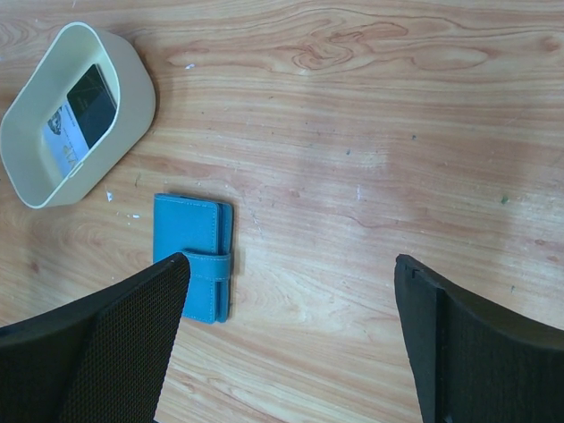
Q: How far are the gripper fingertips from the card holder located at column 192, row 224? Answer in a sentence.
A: Right now, the card holder is 7.6 inches from the gripper tips.
